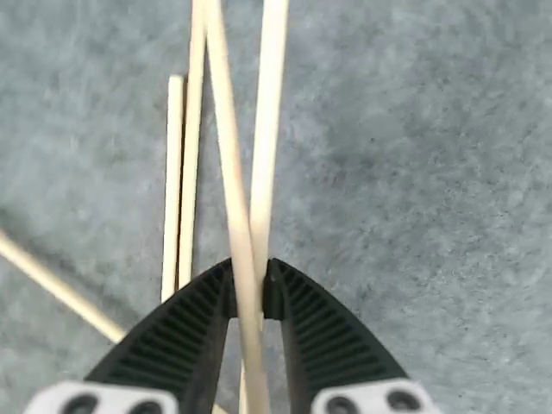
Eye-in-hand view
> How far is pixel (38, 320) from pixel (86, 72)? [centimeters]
11.7 centimeters.
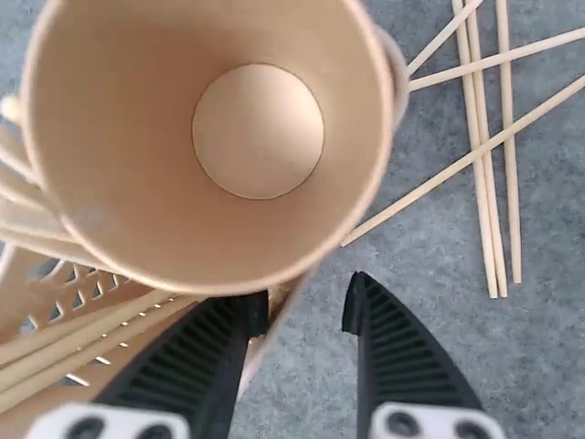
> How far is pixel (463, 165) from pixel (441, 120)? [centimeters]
3.2 centimeters.
